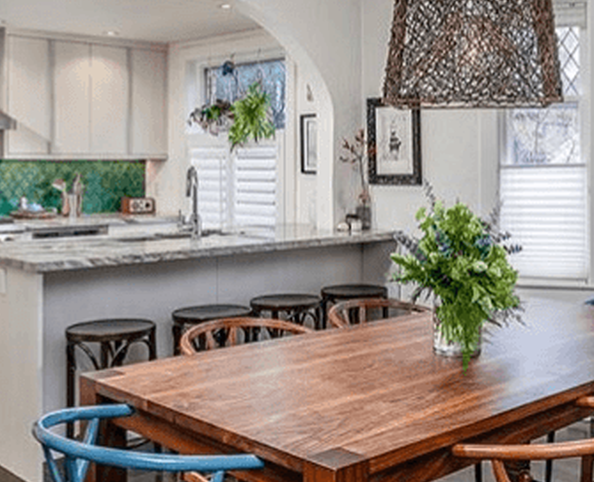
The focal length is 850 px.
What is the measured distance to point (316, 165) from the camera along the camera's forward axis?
18.9 feet

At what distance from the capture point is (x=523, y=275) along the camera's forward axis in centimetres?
475

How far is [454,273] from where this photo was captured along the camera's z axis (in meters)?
2.47

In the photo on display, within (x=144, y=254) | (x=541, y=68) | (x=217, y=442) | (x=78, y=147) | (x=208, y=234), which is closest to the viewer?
(x=217, y=442)

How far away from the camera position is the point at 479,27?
252 cm

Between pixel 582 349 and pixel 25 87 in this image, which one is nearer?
pixel 582 349

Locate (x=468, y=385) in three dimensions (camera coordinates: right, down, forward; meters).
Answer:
(0.48, 0.40, 2.34)

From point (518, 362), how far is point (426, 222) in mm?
520

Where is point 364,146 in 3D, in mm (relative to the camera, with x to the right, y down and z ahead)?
(427, -601, 5323)

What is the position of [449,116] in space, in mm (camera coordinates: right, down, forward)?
(901, -738, 4907)

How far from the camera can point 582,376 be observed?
7.91 ft

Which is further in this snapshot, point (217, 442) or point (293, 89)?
point (293, 89)

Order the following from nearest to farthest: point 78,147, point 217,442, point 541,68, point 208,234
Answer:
point 217,442 → point 541,68 → point 208,234 → point 78,147

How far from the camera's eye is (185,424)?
2.11 metres

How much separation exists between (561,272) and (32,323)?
108 inches

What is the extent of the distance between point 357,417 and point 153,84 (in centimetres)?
649

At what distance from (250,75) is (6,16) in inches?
77.6

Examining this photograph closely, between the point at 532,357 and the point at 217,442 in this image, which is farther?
the point at 532,357

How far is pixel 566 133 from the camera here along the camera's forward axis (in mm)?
4568

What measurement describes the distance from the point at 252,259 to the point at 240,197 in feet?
8.85

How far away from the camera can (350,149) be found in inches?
210

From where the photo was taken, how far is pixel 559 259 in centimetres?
464

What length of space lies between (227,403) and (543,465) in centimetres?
236
